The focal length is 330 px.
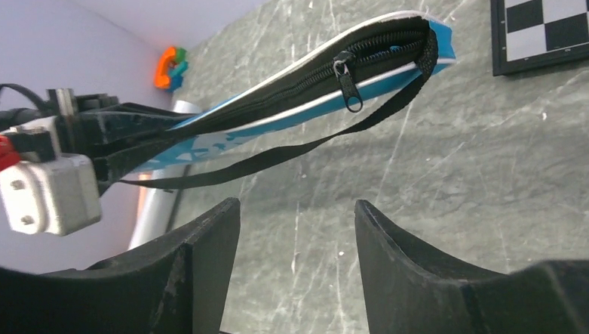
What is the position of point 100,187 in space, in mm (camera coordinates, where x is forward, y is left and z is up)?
(239, 138, -14)

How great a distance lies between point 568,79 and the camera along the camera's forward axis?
0.329 meters

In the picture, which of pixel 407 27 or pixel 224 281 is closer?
pixel 224 281

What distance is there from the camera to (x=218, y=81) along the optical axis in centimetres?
80.4

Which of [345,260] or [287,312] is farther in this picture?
[287,312]

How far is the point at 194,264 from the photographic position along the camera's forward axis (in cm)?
9.2

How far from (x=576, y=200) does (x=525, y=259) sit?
7.4cm

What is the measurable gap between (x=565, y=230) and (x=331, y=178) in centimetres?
28.8

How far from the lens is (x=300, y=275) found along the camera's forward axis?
1.604 ft

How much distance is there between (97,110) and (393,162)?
0.341m

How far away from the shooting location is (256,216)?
585mm

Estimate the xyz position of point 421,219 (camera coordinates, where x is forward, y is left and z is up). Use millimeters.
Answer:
(392, -155, -64)

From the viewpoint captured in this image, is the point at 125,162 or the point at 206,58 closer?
the point at 125,162

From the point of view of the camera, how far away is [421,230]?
38.9 cm

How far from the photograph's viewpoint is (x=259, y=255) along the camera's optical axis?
21.88 inches

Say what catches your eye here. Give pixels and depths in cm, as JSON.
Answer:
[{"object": "bag", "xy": [394, 47], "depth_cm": 15.9}]

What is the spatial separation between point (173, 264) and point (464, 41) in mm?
460

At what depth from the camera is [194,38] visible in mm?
933
